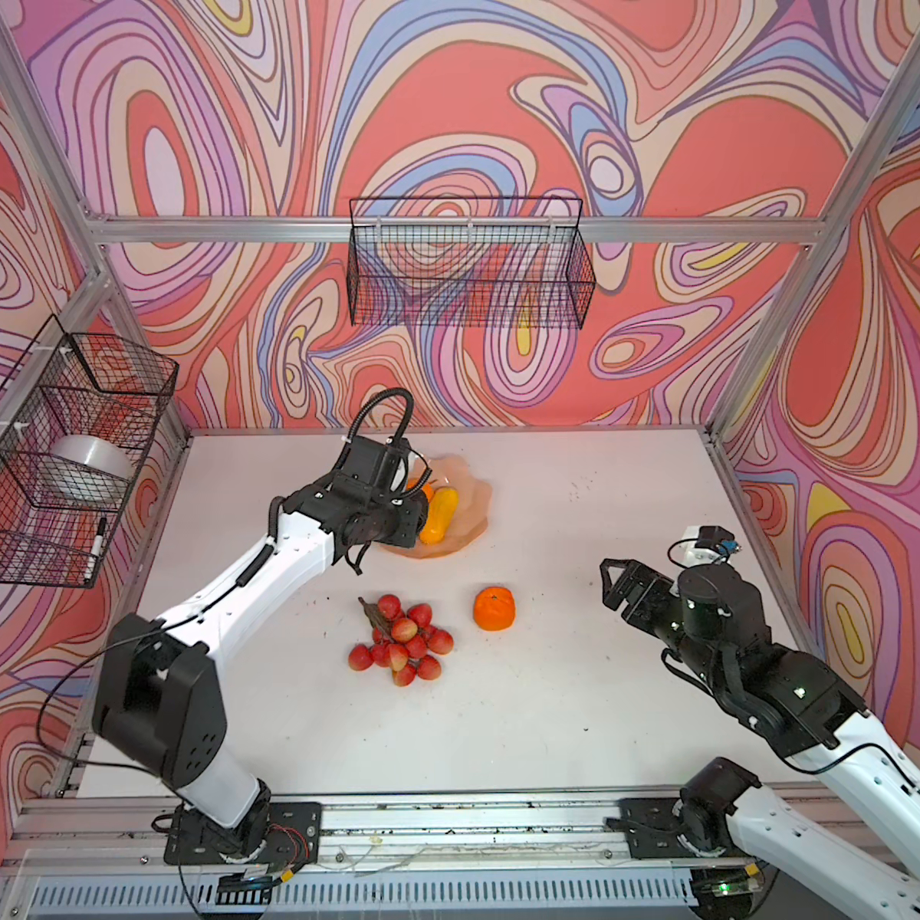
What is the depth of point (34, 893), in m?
0.707
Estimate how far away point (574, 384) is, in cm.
119.7
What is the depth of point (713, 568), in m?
0.559
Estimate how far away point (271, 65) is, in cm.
77.9
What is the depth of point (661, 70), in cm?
78.9
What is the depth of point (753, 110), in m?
0.817
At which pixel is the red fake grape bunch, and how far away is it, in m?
(405, 642), 0.864 m
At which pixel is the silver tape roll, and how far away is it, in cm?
(83, 459), 75.4 cm
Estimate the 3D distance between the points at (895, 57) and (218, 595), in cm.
109.7
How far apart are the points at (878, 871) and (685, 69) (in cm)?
98.5
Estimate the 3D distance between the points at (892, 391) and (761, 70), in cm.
48.8
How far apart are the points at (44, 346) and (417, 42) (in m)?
0.678
